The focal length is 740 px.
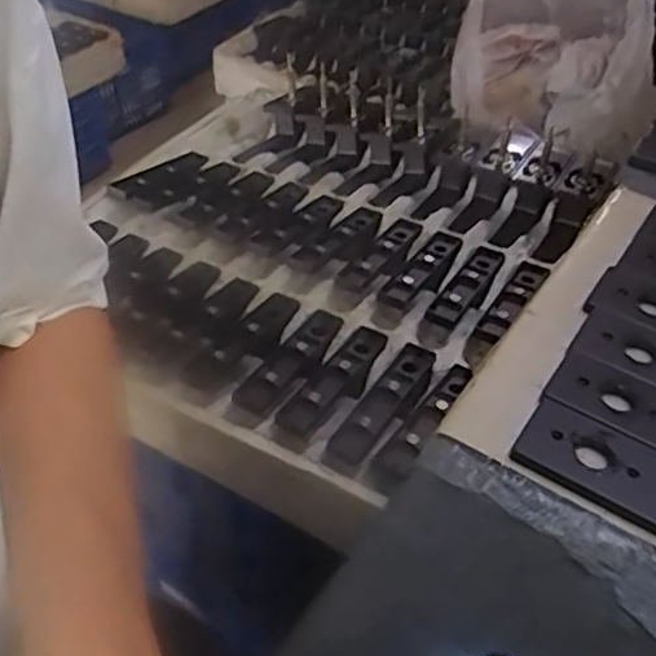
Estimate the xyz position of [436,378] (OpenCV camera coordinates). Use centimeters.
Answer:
(9.6, 4.7, 67.8)

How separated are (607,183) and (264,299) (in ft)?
1.35

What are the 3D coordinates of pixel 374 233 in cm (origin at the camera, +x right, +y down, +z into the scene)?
(4.9, -10.3, 83.4)

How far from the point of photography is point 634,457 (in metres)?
0.42

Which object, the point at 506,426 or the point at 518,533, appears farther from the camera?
the point at 506,426

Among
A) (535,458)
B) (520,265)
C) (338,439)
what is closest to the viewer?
(535,458)

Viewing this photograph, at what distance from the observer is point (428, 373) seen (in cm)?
68.0

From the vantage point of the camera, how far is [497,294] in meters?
0.77

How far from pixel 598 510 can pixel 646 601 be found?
0.166 feet

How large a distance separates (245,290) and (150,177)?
0.696ft

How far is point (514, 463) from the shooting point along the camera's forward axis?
1.367 feet

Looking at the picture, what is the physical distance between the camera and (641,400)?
0.45 m

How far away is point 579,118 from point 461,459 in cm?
91.3

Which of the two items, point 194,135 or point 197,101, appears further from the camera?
point 197,101

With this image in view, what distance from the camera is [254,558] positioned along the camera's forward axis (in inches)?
29.16

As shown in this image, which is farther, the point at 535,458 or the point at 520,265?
the point at 520,265

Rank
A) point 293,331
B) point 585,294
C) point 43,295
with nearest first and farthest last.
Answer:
point 43,295, point 585,294, point 293,331

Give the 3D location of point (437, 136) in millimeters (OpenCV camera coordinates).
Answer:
(133, -234, 946)

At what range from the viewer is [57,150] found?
0.31 m

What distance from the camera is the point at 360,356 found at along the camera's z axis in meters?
0.68

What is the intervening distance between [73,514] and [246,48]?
1328 millimetres

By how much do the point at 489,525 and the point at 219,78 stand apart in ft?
4.00

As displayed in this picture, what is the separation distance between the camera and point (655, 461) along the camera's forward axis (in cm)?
41.7
